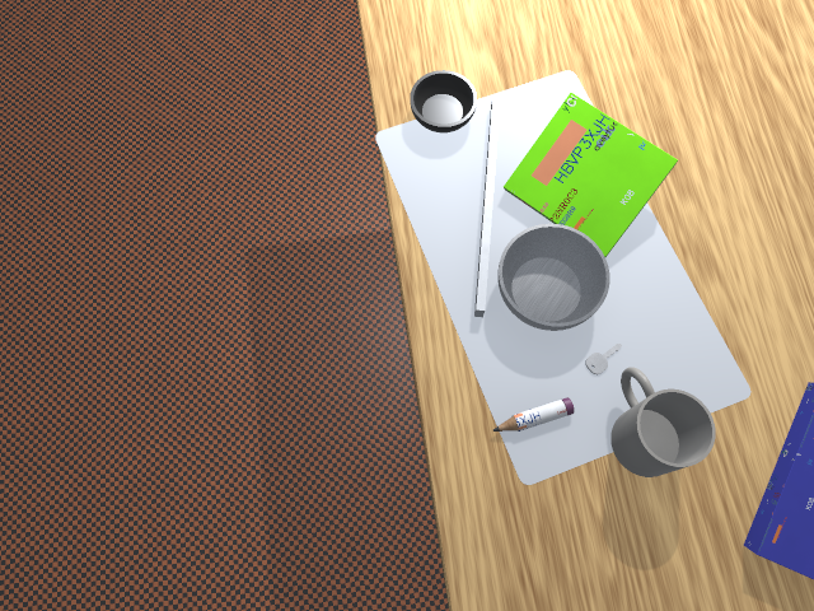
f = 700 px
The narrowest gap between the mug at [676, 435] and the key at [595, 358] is 0.031 m.
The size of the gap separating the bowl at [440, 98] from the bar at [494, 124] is 0.020 m.
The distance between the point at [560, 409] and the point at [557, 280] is 0.155 m.
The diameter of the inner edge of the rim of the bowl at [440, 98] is 0.075 m.
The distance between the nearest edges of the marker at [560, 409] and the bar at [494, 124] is 0.118 m.
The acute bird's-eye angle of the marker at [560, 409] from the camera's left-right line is 18 deg.
